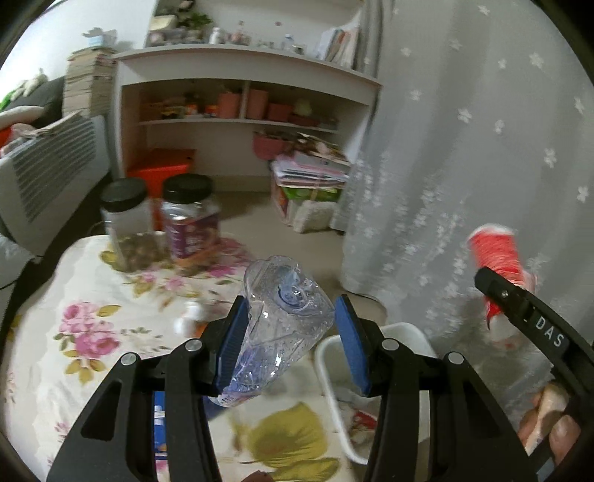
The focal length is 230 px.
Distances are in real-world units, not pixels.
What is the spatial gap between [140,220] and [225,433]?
35.3 cm

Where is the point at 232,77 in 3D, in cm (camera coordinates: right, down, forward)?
(-19.9, -55.9, 58.9)

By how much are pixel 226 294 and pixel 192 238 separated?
113 millimetres

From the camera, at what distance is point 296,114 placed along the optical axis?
96.4 cm

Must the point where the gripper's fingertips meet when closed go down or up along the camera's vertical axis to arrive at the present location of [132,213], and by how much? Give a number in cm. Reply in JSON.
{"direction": "up", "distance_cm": 8.8}

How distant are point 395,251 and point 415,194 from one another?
0.19 meters

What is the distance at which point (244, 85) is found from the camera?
31.66 inches

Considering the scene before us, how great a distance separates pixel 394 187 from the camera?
1.787ft

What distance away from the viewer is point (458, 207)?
420mm

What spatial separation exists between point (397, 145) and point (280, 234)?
2.104ft

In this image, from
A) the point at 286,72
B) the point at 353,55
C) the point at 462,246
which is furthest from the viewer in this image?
the point at 353,55

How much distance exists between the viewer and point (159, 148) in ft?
3.14

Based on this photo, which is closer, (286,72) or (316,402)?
(316,402)

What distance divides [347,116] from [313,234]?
0.60 m

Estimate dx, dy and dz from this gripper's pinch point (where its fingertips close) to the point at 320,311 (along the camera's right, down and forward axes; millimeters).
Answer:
(18, 7, 8)

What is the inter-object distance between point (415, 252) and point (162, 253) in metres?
0.65

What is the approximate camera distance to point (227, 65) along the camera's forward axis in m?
0.55

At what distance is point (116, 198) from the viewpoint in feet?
0.93

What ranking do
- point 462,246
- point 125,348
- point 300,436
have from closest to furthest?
point 300,436
point 125,348
point 462,246

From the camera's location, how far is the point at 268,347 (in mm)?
138

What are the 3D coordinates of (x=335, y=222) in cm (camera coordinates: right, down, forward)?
(20.0, -10.6, 104.4)

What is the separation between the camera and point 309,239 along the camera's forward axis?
1026mm

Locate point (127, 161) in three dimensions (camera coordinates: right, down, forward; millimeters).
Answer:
(-653, -334, 683)

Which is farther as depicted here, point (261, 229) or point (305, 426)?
point (261, 229)

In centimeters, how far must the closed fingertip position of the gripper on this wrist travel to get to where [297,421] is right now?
21.7

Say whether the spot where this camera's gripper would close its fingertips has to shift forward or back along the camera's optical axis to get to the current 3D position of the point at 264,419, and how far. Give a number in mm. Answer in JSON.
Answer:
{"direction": "forward", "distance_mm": 97}

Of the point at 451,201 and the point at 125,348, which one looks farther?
the point at 451,201
